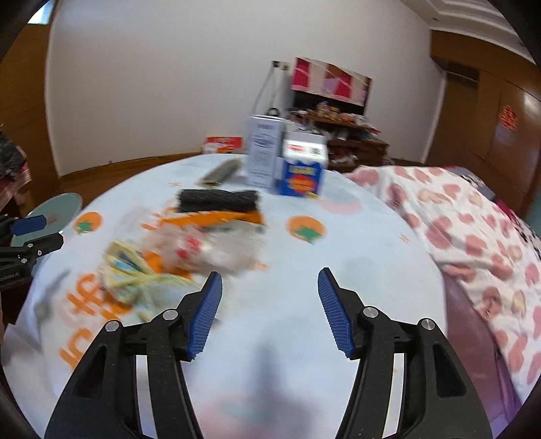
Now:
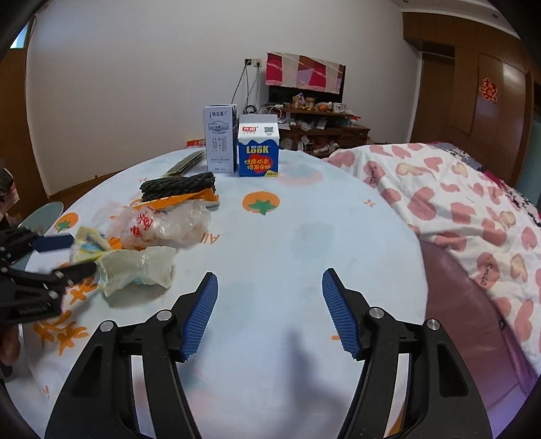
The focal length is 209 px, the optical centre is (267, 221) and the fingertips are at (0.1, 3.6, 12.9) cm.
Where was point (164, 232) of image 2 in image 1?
[216, 259]
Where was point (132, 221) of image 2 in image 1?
[177, 241]
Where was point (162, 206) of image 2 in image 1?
[204, 222]
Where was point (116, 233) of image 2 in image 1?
[153, 248]
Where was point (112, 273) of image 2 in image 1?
[158, 303]
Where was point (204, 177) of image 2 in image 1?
[250, 195]
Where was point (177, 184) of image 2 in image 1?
[219, 199]
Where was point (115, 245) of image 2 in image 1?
[151, 262]
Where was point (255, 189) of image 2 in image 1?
[298, 212]
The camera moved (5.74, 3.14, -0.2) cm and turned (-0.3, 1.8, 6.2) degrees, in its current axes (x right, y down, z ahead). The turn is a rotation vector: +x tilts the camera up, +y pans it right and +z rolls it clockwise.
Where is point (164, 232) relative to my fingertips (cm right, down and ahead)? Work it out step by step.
Match in image 1: (216, 259)
Lens distortion: too large to triangulate
Estimated depth: about 20.6 cm
Right of the camera: about -11.1 cm
Down from the camera: about 1.2 cm
From the fingertips = (right, down, depth) - fingertips = (-11.1, 1.2, 20.6) - (0.1, 3.6, 12.9) = (-11.2, -2.4, 7.7) cm
Would the fingertips close on that exact spot? no
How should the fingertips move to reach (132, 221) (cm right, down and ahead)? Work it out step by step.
Match in image 1: (177, 241)
Lens distortion: too large to triangulate
Estimated depth: about 20.4 cm
Right of the camera: about -15.5 cm
Down from the camera: about 0.0 cm
From the fingertips = (right, down, depth) - fingertips = (-15.5, 0.0, 20.4) - (0.1, 3.6, 12.9) = (-15.6, -3.6, 7.5) cm
Would the fingertips close on that exact spot? no
